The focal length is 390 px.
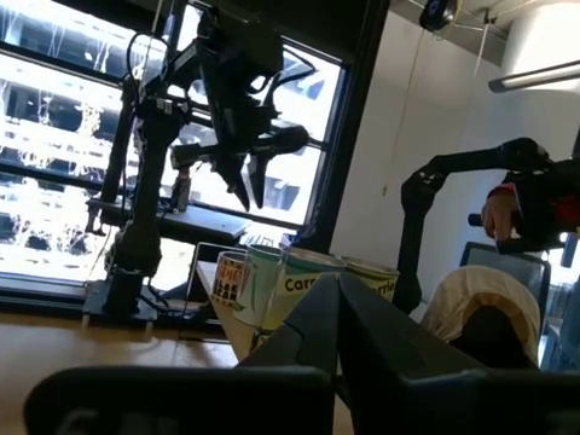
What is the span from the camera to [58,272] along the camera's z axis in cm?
265.6

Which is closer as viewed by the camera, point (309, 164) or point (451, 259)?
point (451, 259)

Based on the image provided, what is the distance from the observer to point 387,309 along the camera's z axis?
0.08 meters

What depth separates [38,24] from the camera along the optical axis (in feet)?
8.23

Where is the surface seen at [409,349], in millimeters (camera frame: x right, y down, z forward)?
(19, 22, 63)

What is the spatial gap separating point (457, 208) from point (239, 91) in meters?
2.78

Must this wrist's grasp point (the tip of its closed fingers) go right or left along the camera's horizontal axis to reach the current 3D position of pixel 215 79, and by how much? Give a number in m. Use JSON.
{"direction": "left", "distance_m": 0.105}

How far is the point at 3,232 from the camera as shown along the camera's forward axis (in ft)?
8.35

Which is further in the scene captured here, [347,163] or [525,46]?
[525,46]

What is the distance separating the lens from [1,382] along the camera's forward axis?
1.525 feet

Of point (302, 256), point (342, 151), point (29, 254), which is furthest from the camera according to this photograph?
point (29, 254)

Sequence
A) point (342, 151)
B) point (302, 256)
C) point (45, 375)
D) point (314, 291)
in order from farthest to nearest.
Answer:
point (342, 151), point (45, 375), point (302, 256), point (314, 291)

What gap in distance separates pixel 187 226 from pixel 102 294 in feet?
1.20

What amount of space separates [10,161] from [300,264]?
285.4cm

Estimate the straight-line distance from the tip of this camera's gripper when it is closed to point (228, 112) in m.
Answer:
0.42

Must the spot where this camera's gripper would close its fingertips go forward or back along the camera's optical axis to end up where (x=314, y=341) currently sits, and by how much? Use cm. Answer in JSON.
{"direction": "back", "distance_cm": 4.3}

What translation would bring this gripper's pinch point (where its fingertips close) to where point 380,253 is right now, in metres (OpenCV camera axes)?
(0.628, 0.233, 2.655)

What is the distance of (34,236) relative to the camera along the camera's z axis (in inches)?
102.18

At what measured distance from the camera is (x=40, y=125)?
8.406 ft

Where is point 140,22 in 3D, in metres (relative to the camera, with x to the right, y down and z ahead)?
(-1.002, -1.312, 2.634)

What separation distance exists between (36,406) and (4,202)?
121.86 inches

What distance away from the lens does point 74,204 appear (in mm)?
2648

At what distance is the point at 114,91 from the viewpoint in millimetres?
2673

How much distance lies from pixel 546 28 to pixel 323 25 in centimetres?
155.0

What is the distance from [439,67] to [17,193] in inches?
119.03

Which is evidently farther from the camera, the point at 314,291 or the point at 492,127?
the point at 492,127

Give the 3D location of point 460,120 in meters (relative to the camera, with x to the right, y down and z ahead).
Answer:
(1.273, -0.723, 2.881)
